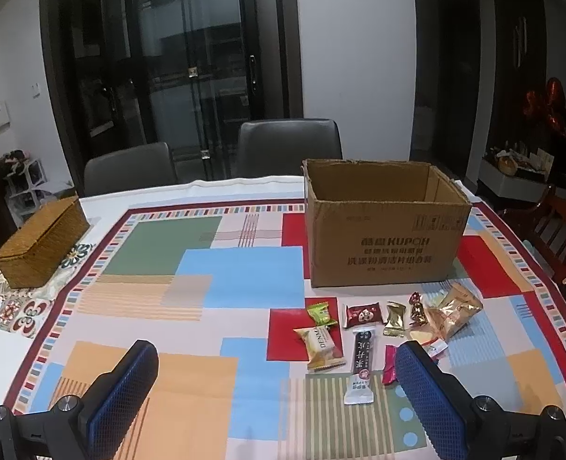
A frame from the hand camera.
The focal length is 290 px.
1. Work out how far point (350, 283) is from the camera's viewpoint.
42.2 cm
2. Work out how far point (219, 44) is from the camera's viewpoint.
128.4 cm
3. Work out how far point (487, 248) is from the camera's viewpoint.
49.0 cm
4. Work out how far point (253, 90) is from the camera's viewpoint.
140.7 cm
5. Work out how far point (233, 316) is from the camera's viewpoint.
38.8 cm
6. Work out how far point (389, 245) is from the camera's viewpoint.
37.8 cm
